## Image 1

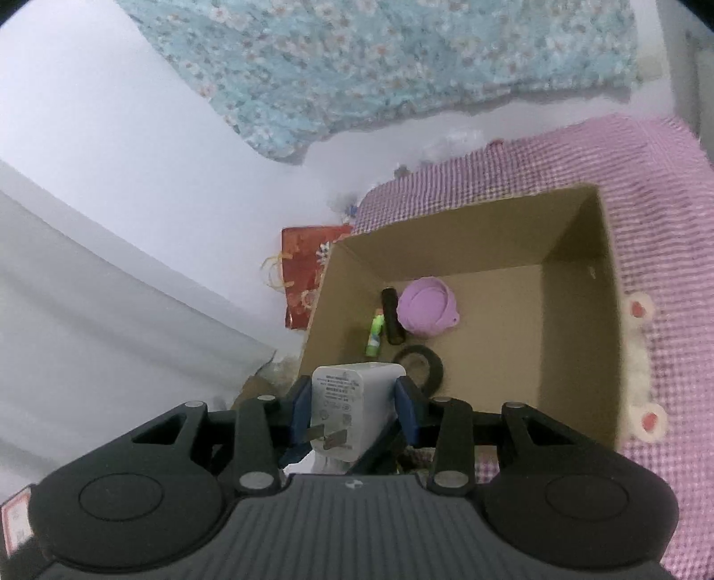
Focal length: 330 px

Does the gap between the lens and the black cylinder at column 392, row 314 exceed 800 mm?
No
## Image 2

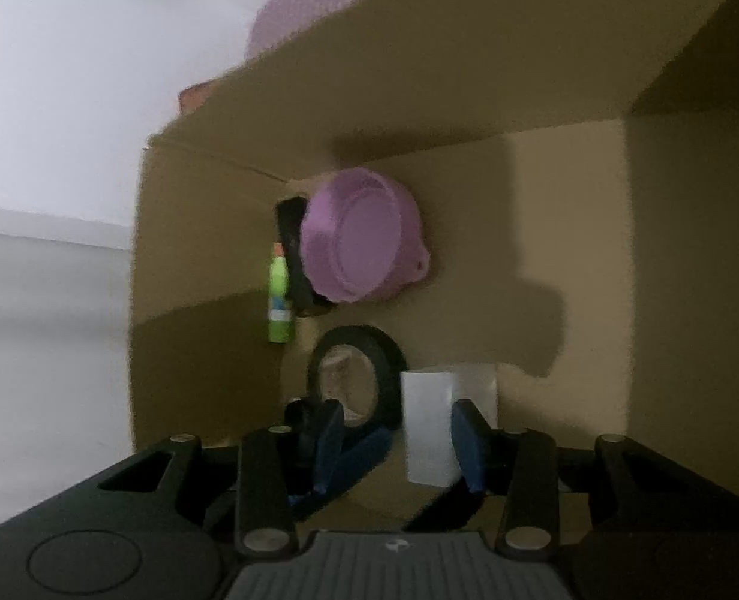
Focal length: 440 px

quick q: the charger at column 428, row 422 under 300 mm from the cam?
Yes
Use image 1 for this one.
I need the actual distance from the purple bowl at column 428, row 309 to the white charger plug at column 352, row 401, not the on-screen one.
~280 mm
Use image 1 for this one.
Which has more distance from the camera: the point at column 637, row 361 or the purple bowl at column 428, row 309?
The purple bowl at column 428, row 309
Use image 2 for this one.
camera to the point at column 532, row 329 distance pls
~181 mm
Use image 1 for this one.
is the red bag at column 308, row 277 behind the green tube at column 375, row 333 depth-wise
Yes
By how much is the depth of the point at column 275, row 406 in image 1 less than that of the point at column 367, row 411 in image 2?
135 mm
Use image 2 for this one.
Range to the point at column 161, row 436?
~220 mm
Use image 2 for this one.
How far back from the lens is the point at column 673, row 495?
~57 mm
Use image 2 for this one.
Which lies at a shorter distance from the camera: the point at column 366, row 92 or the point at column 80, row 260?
The point at column 366, row 92
